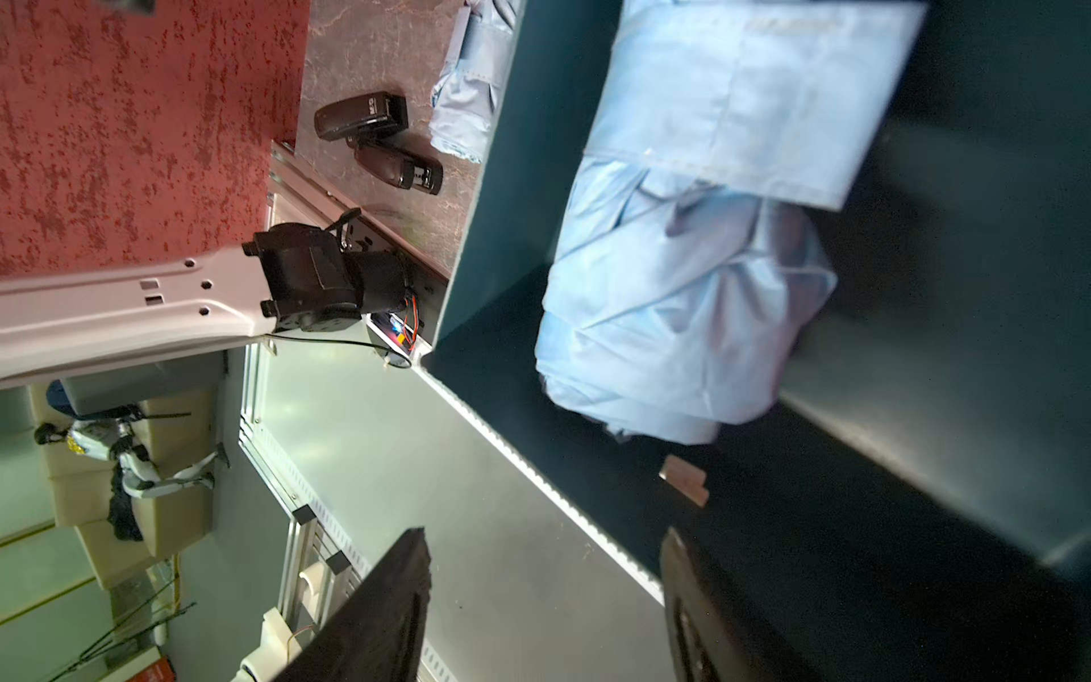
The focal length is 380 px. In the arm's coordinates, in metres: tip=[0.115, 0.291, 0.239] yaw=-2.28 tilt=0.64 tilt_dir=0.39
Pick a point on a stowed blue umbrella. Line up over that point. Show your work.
Stowed blue umbrella: at (678, 283)
Going straight down, the gripper lands at: (583, 504)
Gap right in the image: about 0.023 m
Gap up in the image: about 0.062 m
Image right, in the arm's axes = (cos(yaw), sin(yaw)) = (cos(-2.28), sin(-2.28)) = (-0.651, -0.759)
Image up, in the arm's axes = (-sin(yaw), cos(yaw)) = (0.759, -0.651)
Move = gap right * image right + gap up * image up = 0.023 * (-0.651, -0.759) + 0.062 * (0.759, -0.651) = (0.032, -0.058) m
Goal = tip + move = (0.115, 0.291) + (0.032, -0.058) = (0.147, 0.233) m
Distance to move = sqrt(0.032^2 + (-0.058)^2) = 0.066 m
Lined up before moving (within 0.02 m)? 0.066 >= 0.02, so no
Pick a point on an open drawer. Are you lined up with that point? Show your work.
Open drawer: at (515, 194)
Going straight down, the gripper lands at: (583, 504)
Gap right in the image: about -0.035 m
Gap up in the image: about 0.086 m
Image right, in the arm's axes = (cos(yaw), sin(yaw)) = (cos(-2.28), sin(-2.28)) = (-0.651, -0.759)
Image up, in the arm's axes = (-sin(yaw), cos(yaw)) = (0.759, -0.651)
Move = gap right * image right + gap up * image up = -0.035 * (-0.651, -0.759) + 0.086 * (0.759, -0.651) = (0.088, -0.029) m
Goal = tip + move = (0.115, 0.291) + (0.088, -0.029) = (0.203, 0.262) m
Distance to move = sqrt(0.088^2 + (-0.029)^2) = 0.093 m
Lined up (within 0.02 m)? 0.093 >= 0.02, so no
